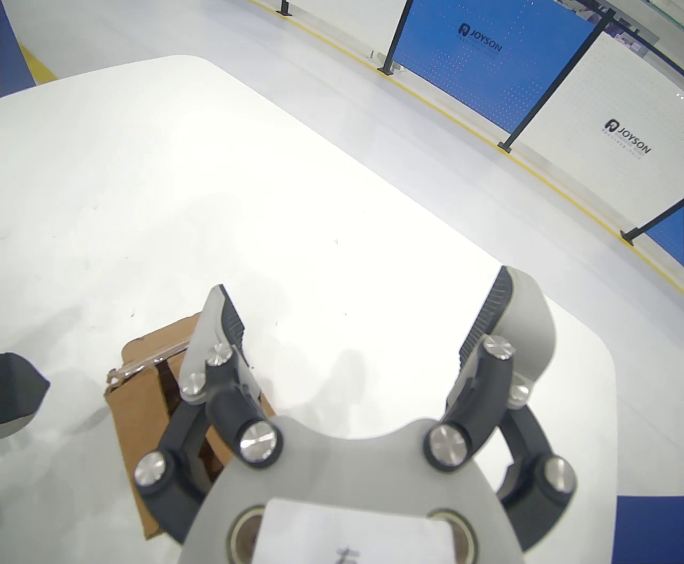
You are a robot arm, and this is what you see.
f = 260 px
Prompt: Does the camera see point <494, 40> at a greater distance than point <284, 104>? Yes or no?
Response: yes

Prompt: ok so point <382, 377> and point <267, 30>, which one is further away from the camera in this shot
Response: point <267, 30>

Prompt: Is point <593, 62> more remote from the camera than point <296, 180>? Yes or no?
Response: yes

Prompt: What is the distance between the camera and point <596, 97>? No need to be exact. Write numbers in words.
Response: one hundred ninety-seven centimetres

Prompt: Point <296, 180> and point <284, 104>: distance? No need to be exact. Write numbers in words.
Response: one hundred seventy-three centimetres

